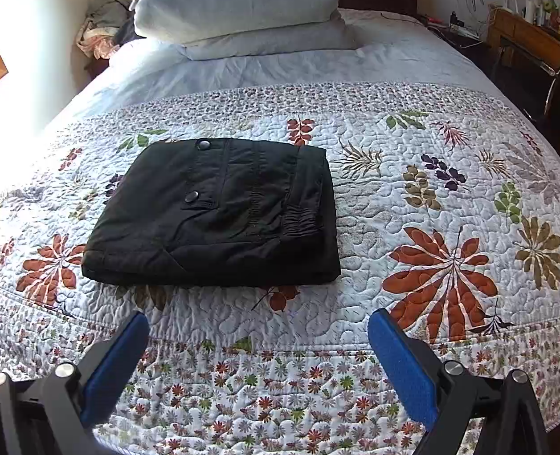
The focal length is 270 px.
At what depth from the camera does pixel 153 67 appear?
0.855 meters

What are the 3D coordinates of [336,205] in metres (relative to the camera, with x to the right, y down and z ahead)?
(0.083, -0.032, 0.393)

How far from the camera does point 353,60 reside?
2.418 feet

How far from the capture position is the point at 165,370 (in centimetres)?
26.3

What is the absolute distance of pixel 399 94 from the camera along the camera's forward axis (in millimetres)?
576

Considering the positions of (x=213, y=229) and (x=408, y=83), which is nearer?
(x=213, y=229)

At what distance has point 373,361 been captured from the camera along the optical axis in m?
0.255

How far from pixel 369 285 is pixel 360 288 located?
0.013 m

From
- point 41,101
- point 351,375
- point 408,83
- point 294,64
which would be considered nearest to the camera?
point 351,375

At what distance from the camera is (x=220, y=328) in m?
0.294

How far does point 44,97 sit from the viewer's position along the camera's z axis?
107.3 centimetres

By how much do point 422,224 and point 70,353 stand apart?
20.58 inches

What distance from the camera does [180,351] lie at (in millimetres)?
277

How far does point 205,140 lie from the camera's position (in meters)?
0.365

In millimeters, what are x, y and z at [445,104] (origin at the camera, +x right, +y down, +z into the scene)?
(416, -304, 537)

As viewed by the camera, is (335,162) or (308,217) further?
(335,162)

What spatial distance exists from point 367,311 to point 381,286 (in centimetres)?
3.6

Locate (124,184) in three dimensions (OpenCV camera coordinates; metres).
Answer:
(-0.226, -0.065, 0.352)

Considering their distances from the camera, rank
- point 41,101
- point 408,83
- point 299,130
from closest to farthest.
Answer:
1. point 299,130
2. point 408,83
3. point 41,101

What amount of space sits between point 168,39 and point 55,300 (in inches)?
36.23

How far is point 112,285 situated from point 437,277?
0.439 metres

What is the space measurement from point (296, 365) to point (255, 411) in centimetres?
6.6

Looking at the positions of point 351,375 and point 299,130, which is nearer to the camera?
point 351,375
